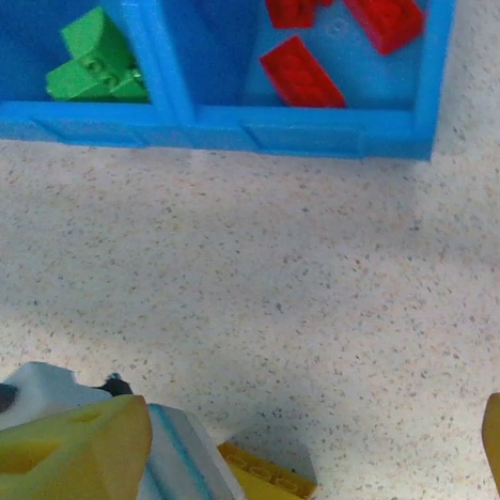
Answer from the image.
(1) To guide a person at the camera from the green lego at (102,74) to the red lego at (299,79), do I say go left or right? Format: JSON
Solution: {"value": "right"}
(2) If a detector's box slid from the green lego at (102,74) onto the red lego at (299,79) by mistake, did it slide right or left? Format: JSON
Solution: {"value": "right"}
